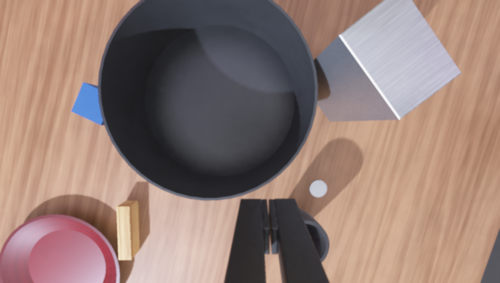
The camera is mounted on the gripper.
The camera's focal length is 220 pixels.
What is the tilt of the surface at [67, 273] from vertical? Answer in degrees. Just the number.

90

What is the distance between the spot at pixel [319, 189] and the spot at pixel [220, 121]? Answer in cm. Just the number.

16.5

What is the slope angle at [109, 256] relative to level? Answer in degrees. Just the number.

30

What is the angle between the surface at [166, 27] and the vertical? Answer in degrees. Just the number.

1

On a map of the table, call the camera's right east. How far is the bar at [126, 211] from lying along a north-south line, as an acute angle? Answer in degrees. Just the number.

5

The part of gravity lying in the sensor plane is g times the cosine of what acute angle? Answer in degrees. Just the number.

86

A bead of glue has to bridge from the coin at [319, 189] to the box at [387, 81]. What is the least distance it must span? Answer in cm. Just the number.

8.2

